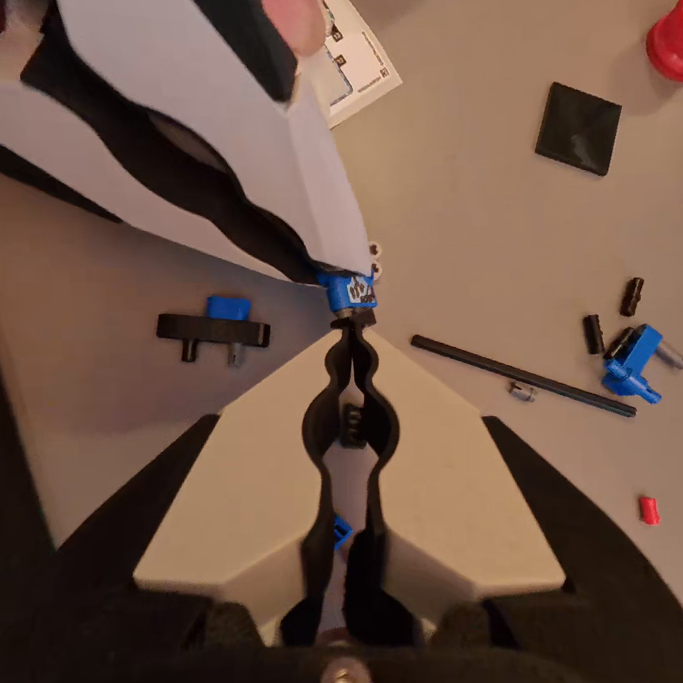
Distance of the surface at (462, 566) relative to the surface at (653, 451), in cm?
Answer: 16.1 cm
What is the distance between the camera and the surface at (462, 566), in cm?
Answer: 6.3 cm
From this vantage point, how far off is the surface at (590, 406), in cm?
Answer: 18.1 cm
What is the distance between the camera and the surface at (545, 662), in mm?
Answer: 49 mm
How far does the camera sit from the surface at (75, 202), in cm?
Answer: 12.3 cm
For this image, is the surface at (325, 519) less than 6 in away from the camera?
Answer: Yes
